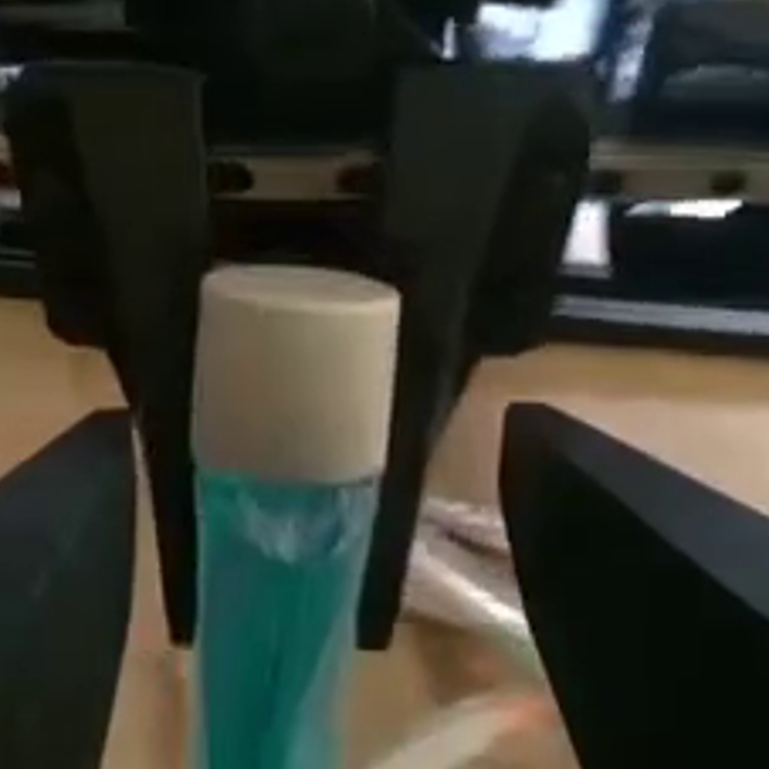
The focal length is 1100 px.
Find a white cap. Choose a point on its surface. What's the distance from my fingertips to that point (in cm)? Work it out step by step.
Where the fingertips would meet: at (337, 442), depth ~ 10.9 cm
White cap: at (296, 337), depth ~ 11.2 cm
Ahead = object depth - fingertip depth = 11.2 - 10.9 = 0.3 cm
Right of the fingertips ~ -0.4 cm
Down from the fingertips ~ -1.0 cm
Distance = sqrt(ahead**2 + right**2 + down**2) = sqrt(0.3**2 + (-0.4)**2 + (-1.0)**2) = 1.1 cm
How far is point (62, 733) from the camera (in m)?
0.076
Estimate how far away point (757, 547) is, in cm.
7.3
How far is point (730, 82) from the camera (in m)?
0.182
